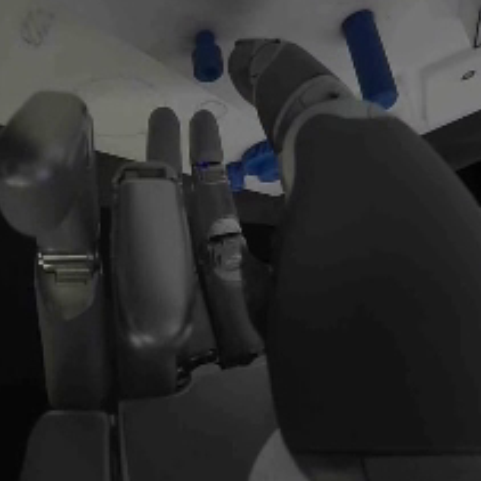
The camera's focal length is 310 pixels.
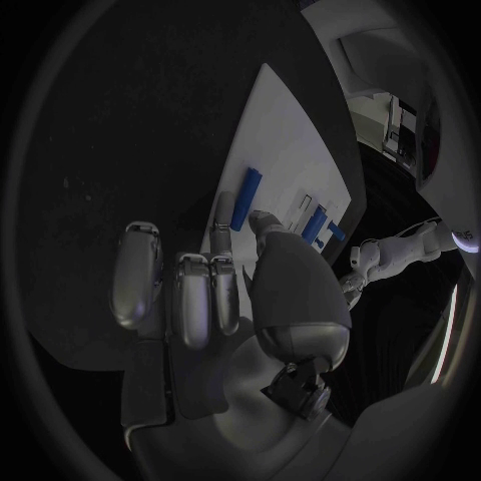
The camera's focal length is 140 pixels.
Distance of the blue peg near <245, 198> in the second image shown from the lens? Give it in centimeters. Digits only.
12
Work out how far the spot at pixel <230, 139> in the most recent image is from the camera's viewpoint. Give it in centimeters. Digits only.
10
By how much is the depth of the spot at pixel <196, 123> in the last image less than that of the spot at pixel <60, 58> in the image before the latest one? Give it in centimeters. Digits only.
4
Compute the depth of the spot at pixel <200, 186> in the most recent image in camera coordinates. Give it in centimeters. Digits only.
12
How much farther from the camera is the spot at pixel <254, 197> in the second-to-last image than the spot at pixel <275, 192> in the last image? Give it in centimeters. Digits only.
27
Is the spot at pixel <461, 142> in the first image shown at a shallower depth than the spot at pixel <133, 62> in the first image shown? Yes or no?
no
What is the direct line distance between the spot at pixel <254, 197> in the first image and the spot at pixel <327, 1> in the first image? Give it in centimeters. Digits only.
32
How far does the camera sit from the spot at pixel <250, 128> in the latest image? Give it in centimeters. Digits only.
10
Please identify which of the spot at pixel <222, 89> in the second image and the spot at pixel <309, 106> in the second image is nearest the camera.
spot at pixel <222, 89> in the second image
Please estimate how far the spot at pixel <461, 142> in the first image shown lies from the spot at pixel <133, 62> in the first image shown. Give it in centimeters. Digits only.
49
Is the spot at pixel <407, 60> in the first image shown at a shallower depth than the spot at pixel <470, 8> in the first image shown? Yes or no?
no
